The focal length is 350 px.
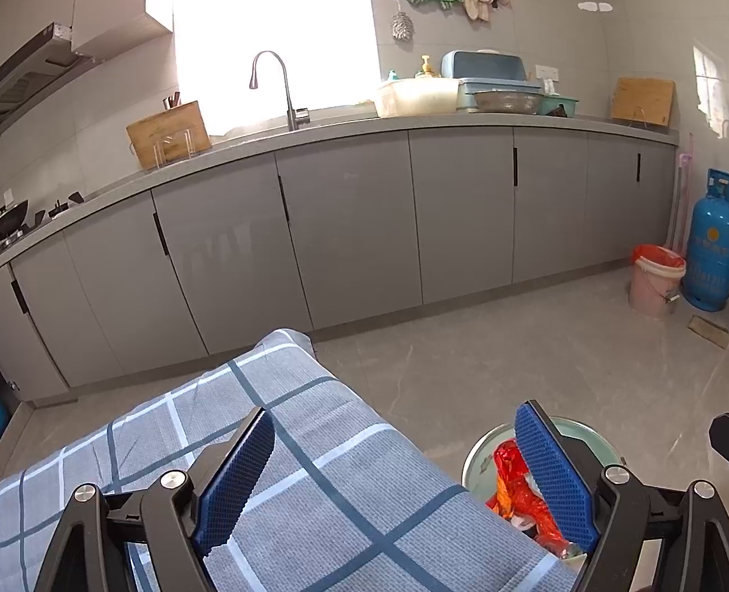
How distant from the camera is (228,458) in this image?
0.262ft

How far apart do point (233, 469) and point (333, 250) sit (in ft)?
3.591

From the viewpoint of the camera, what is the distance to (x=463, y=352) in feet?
3.812

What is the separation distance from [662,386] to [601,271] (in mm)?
830

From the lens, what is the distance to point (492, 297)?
1400 mm

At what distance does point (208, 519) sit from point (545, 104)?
1.671 m

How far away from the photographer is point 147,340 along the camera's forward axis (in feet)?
3.742

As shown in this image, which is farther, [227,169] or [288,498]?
[227,169]

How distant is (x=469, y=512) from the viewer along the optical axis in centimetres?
22.8

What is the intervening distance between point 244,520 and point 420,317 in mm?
1175

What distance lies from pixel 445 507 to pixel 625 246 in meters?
1.798

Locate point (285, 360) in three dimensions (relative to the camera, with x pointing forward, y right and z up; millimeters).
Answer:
(445, -105, -85)

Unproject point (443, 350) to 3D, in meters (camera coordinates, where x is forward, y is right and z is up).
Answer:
(1.185, 0.277, -0.192)

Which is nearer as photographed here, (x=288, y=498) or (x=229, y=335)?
(x=288, y=498)

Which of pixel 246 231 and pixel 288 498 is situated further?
pixel 246 231

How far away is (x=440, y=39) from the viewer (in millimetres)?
1339

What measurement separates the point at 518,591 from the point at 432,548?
76 mm

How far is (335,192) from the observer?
106.5cm

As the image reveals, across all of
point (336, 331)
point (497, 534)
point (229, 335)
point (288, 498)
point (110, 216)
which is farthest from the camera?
point (336, 331)

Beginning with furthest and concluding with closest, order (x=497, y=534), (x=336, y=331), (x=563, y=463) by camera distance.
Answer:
(x=336, y=331)
(x=497, y=534)
(x=563, y=463)

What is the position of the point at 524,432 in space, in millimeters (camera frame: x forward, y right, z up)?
(97, 51, -44)

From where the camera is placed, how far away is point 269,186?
3.326 feet

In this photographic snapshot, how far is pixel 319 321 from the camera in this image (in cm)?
126.2
